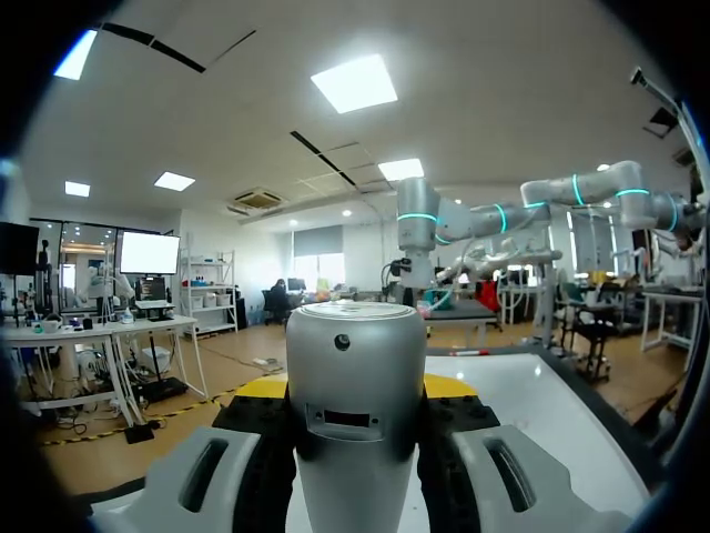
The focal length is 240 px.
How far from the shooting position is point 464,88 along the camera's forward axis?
1.45 meters

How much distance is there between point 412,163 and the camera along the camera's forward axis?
9.780 ft

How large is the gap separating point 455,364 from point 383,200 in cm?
407.8

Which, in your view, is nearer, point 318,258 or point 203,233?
point 203,233

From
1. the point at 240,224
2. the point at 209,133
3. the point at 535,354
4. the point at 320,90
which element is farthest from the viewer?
the point at 240,224

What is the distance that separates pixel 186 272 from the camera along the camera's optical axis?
11.842 ft

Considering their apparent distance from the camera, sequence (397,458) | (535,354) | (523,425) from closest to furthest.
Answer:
(397,458) → (523,425) → (535,354)

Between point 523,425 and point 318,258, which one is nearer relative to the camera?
point 523,425

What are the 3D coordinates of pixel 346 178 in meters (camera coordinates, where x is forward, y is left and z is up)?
(3.494, 0.216, 1.522)

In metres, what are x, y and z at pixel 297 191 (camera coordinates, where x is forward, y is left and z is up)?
(3.858, 1.099, 1.462)

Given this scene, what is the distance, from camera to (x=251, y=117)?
5.769 feet

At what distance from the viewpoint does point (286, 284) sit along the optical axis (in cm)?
562.5

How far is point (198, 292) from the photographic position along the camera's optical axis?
378.4 centimetres

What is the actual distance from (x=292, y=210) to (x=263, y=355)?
2914 mm

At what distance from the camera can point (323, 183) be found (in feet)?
11.99

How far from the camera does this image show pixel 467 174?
3274 millimetres

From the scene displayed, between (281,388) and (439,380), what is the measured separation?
7.0 cm

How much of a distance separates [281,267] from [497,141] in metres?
5.46

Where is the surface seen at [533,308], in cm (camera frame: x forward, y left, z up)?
(383.8, -354.1, -68.8)

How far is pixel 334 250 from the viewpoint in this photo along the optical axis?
5.45m

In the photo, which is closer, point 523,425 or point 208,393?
point 523,425

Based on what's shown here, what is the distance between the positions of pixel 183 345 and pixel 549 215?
4504 mm

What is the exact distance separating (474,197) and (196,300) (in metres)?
5.60
